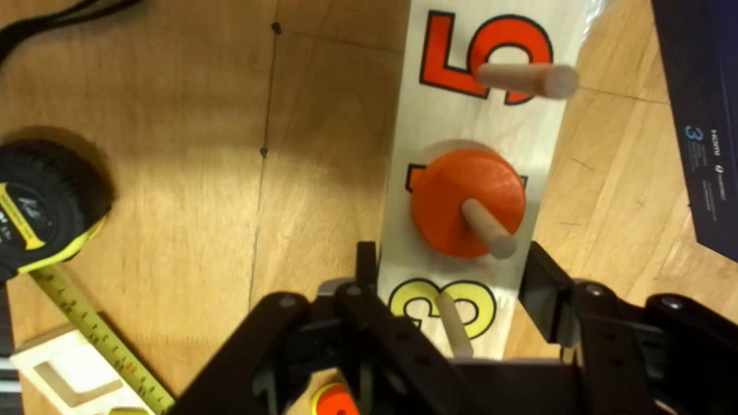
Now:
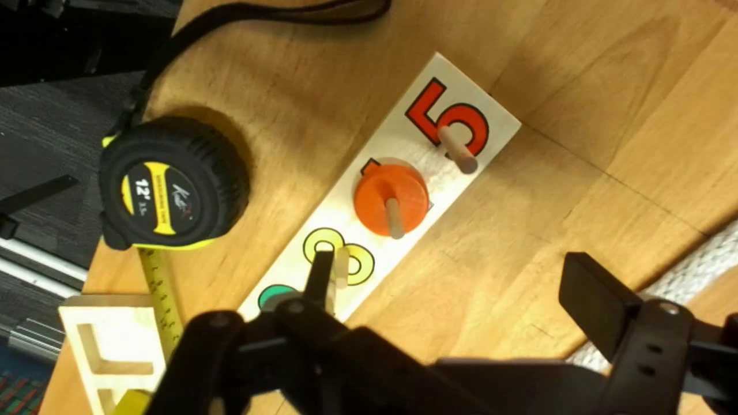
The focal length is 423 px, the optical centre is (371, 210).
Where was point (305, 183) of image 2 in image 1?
[160, 163]
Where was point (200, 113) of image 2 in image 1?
[36, 133]
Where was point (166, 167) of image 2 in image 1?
[4, 185]
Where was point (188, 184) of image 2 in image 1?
[31, 193]
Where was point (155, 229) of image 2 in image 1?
[27, 247]
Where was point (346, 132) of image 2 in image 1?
[172, 104]
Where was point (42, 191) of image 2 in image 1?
out of view
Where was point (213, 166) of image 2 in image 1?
[48, 170]
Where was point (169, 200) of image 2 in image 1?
[23, 215]
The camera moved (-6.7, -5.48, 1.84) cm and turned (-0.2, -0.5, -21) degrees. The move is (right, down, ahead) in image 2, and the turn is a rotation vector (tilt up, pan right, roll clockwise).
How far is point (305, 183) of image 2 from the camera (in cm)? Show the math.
In image 1: (160, 163)
Lens distortion: small
Without the rotation = (160, 163) rotated by (0.2, 0.5, 21) degrees = (195, 90)
Parallax in x = 195 − 305 = -110 px
Pixels from centre = 195 − 371 = -176 px
Depth = (focal length × move right − pixels from centre × move ahead) / parallax = (423 × (-6.7) − (-176) × 1.84) / (-110) = (-2834.1 − (-323.84)) / (-110) = -2510.26 / (-110) = 22.8 cm
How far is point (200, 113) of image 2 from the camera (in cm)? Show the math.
In image 1: (36, 133)
Lens distortion: small
Without the rotation = (36, 133) rotated by (0.2, 0.5, 21) degrees = (91, 18)
Parallax in x = 91 − 200 = -109 px
Pixels from centre = 91 − 371 = -280 px
Depth = (focal length × move right − pixels from centre × move ahead) / parallax = (423 × (-6.7) − (-280) × 1.84) / (-109) = (-2834.1 − (-515.2)) / (-109) = -2318.9 / (-109) = 21.3 cm
